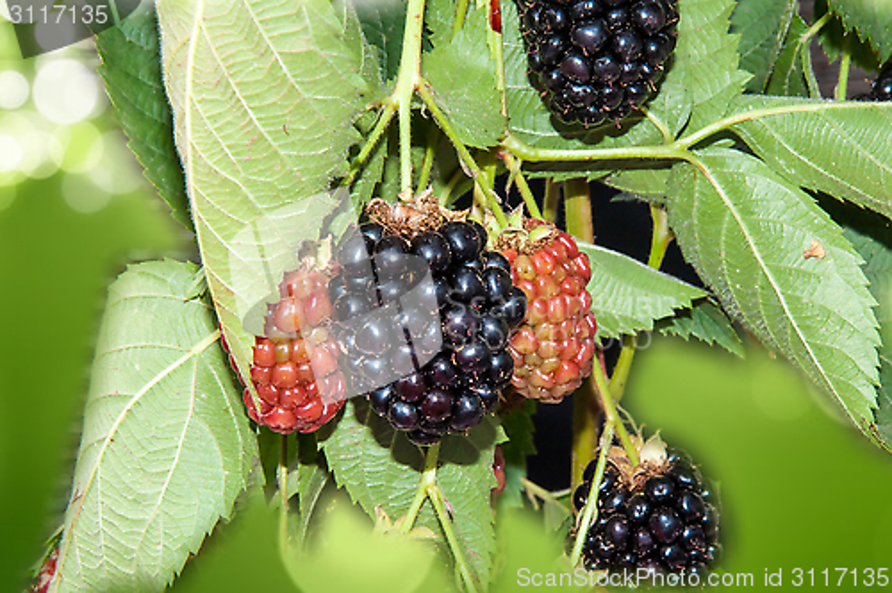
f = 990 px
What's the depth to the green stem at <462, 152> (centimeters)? Roughly 12cm.
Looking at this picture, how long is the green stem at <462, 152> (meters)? Roughly 0.02m at its longest.
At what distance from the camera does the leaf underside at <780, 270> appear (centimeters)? It's roughly 14cm from the lens.
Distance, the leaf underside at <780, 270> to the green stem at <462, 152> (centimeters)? Straight line: 5cm.
